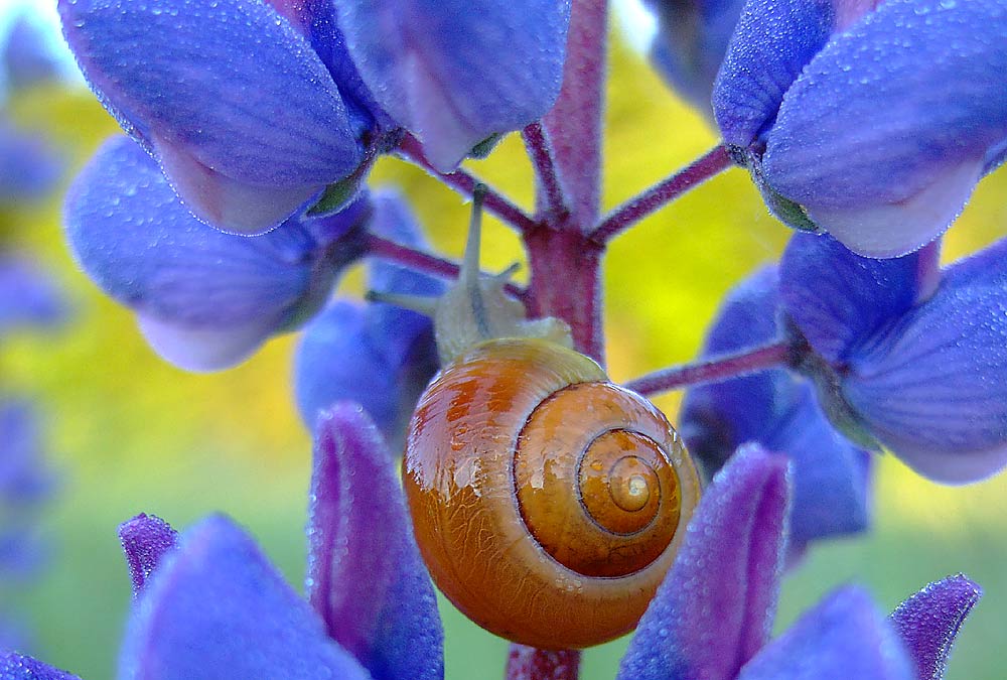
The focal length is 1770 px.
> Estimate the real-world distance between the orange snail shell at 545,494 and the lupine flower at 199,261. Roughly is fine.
3 cm
